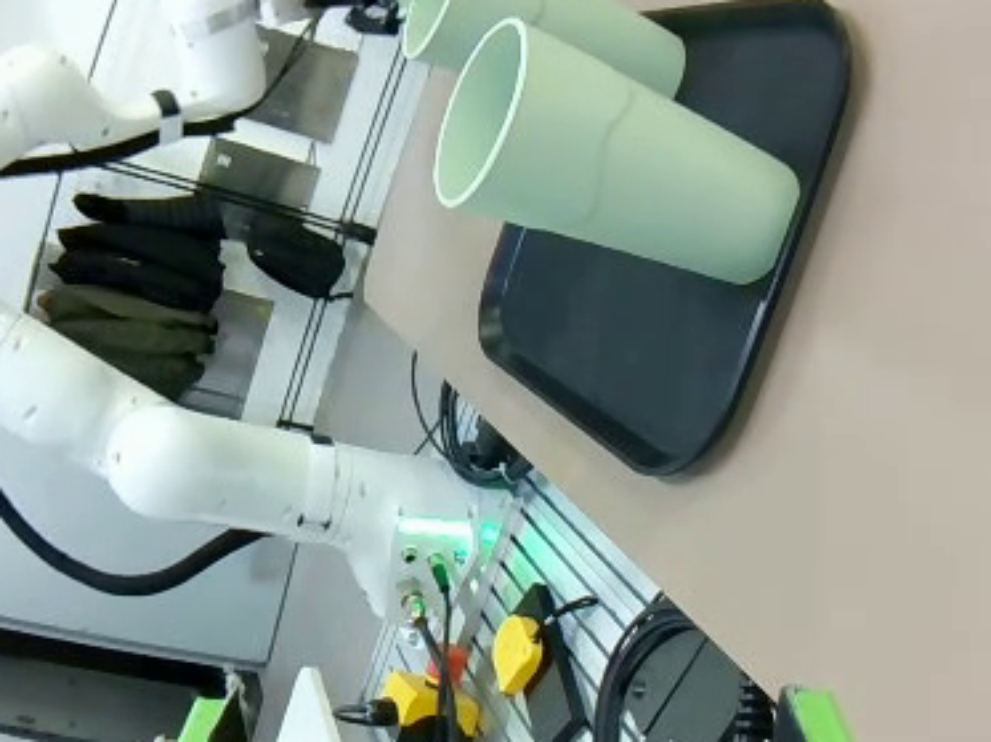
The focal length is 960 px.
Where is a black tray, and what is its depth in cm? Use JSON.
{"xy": [638, 349], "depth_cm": 54.7}
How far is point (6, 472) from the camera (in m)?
3.993
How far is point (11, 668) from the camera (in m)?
5.175
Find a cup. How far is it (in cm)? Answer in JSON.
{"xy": [564, 144], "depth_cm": 37.5}
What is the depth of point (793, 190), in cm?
43.5
